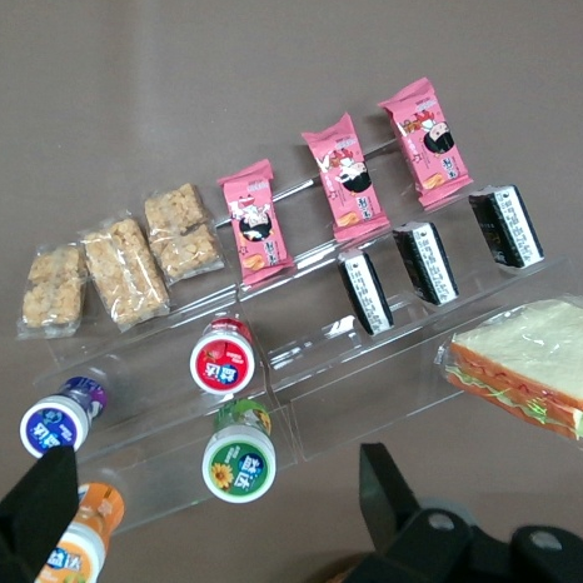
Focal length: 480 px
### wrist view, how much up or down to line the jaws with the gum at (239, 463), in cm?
10.6 cm down.

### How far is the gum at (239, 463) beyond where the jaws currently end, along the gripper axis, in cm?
19.1 cm.

